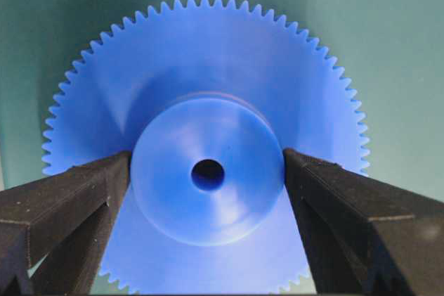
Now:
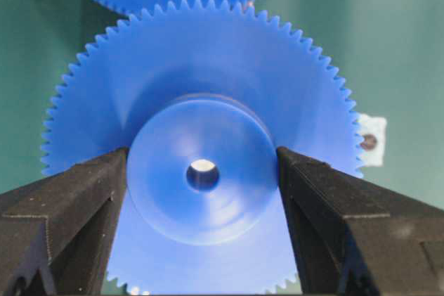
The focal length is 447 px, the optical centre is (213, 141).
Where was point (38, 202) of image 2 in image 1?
on the gripper
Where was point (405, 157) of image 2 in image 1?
hidden
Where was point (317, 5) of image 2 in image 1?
out of view
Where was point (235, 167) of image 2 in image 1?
moved
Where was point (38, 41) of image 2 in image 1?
out of view
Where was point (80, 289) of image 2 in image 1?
on the gripper
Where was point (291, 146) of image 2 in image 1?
moved
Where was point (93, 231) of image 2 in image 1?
on the gripper
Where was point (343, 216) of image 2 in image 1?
on the gripper
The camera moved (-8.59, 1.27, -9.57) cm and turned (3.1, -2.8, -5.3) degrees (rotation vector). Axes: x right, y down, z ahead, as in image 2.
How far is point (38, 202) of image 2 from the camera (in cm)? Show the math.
In image 1: it moves with the camera, so can't triangulate
Estimated depth: about 10.6 cm
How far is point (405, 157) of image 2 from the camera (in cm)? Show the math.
In image 1: hidden, so can't triangulate
Estimated depth: about 28.9 cm
